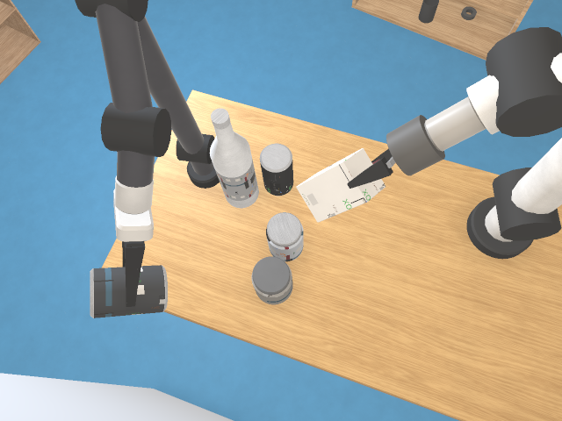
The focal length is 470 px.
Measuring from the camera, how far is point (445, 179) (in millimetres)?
1035

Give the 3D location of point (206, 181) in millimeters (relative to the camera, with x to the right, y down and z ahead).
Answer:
(-162, -62, 1022)

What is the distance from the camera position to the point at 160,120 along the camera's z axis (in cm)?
55.7

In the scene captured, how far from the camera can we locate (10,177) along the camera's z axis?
194.5cm

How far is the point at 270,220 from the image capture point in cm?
89.9

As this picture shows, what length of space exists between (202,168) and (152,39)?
396mm

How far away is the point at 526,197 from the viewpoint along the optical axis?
78.8 cm

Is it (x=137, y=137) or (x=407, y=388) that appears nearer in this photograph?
(x=137, y=137)

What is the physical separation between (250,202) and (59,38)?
1754mm

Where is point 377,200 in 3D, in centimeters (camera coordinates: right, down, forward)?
(21.0, -2.2, 102.3)

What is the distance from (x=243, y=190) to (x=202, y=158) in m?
0.105

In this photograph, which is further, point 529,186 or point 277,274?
point 277,274

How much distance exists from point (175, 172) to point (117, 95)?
52.8cm

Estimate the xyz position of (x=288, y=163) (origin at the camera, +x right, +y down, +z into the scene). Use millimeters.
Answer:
(15, -93, 930)

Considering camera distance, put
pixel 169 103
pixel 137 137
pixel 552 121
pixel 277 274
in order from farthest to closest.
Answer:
pixel 277 274, pixel 169 103, pixel 552 121, pixel 137 137

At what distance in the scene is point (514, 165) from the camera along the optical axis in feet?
6.121

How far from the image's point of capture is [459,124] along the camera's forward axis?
2.149 feet

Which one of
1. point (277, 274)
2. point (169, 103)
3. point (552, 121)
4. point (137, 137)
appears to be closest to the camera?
point (137, 137)

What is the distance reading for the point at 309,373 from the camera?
5.251ft

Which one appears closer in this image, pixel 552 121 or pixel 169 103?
pixel 552 121

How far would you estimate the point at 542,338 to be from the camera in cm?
89.8

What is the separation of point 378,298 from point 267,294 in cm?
23.5

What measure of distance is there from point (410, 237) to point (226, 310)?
41.3cm
